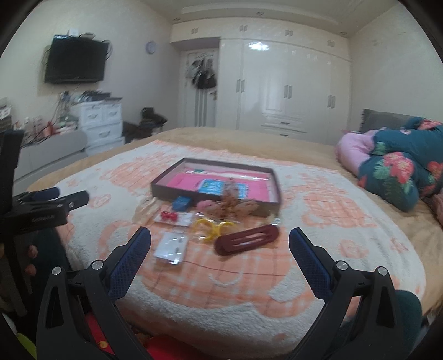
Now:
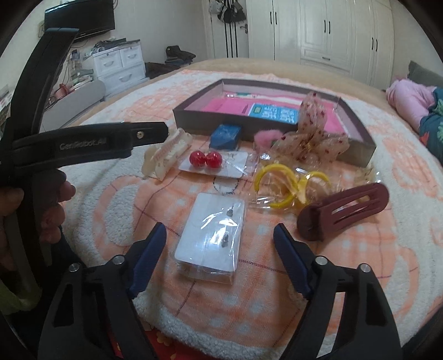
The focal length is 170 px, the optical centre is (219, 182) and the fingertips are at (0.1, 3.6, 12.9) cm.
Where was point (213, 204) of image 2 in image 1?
[172, 237]
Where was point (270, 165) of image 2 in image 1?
[200, 219]
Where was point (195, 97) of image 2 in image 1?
[164, 173]
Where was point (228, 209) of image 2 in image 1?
[179, 238]
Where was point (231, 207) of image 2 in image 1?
[181, 238]
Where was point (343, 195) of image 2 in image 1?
[242, 233]
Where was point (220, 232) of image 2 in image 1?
[175, 247]
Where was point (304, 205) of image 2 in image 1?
[218, 238]
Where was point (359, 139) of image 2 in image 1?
[276, 199]
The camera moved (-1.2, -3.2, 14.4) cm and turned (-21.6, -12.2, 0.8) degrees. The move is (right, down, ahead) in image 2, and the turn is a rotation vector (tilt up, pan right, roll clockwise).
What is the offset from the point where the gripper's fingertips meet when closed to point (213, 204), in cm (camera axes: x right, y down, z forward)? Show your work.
In image 1: (172, 237)
Lens distortion: too large to triangulate
Depth by eye: about 13.2 cm
Right of the camera = (x - centre x) * depth / focal length = (213 - 219) * 13.2 / 170 = -0.5 cm
Down from the camera = (y - centre y) * depth / focal length = (204 - 182) * 13.2 / 170 = 1.7 cm
Offset = (right, down, depth) - fingertips = (-0.5, 1.7, 13.2) - (0.1, 3.6, 12.9) = (-0.6, -1.9, 0.3) cm
Between the fingers? maybe
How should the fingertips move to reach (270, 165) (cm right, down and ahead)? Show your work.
In image 1: (200, 219)
Lens distortion: small
Without the rotation = (200, 219) rotated by (21.6, 12.2, -0.8) degrees = (237, 154)
Parallax in x = 237 - 270 = -33 px
Pixels from centre = 237 - 219 = 18 px
Depth = (focal length * move right - pixels from centre * move ahead) / parallax = (170 * (-1.2) - 18 * 14.4) / (-33) = (-204 - 259.2) / (-33) = -463.2 / (-33) = 14.0 cm
Right of the camera = (x - centre x) * depth / focal length = (270 - 219) * 14.0 / 170 = 4.2 cm
Down from the camera = (y - centre y) * depth / focal length = (165 - 182) * 14.0 / 170 = -1.4 cm
Offset = (right, down, depth) - fingertips = (4.2, -1.4, 14.0) - (0.1, 3.6, 12.9) = (4.1, -5.0, 1.1) cm
Between the fingers? no
